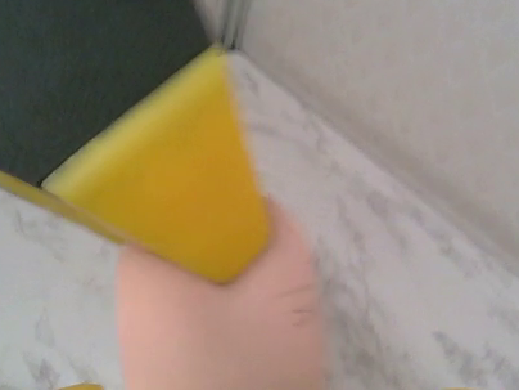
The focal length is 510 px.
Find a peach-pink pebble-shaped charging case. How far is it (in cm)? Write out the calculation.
Location: (224, 361)
Edge pixels: (122, 361), (323, 328)
Size in the image = √((323 - 122)² + (361 - 328)²) = 204 px
Real size ≈ 3.9 cm
Depth = focal length × real size / size in the image = 510 × 3.9 / 204 = 9.8 cm
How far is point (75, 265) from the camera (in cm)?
44.7
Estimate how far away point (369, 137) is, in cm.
73.6
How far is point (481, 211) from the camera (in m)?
0.642
